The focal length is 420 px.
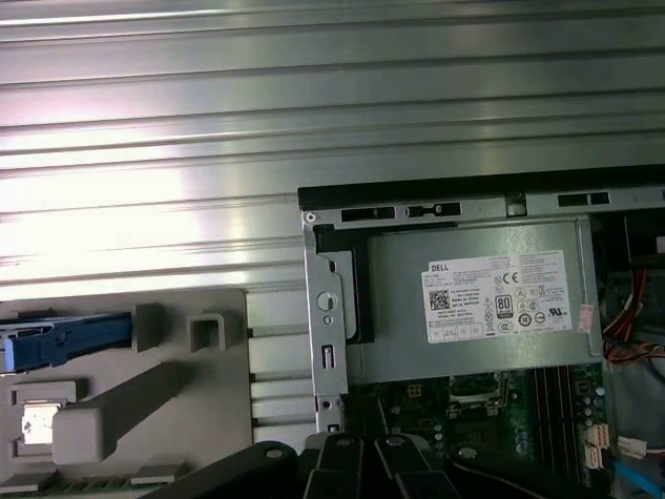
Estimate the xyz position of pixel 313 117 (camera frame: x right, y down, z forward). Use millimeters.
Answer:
(-17, -122, 384)

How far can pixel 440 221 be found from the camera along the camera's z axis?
0.211 metres

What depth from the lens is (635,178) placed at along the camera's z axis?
0.214m

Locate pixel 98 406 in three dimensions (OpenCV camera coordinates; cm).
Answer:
(-13.1, 8.8, 22.9)

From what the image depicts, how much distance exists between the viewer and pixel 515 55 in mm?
392

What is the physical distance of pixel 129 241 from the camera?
373mm

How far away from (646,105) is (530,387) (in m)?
0.289

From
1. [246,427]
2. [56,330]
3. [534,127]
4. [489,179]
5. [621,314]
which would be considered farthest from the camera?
[534,127]

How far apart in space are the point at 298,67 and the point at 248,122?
0.228ft

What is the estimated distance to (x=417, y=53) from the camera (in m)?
0.390

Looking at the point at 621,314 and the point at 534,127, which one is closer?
the point at 621,314

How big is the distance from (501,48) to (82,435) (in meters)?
0.448

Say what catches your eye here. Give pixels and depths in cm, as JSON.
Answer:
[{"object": "disk", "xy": [64, 342], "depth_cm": 24.3}]

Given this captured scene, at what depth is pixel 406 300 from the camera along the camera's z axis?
0.217 m

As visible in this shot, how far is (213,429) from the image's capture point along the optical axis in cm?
35.9

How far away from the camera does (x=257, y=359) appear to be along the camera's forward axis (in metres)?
0.368

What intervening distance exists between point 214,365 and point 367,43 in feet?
1.067

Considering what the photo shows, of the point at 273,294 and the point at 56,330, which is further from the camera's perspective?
the point at 273,294
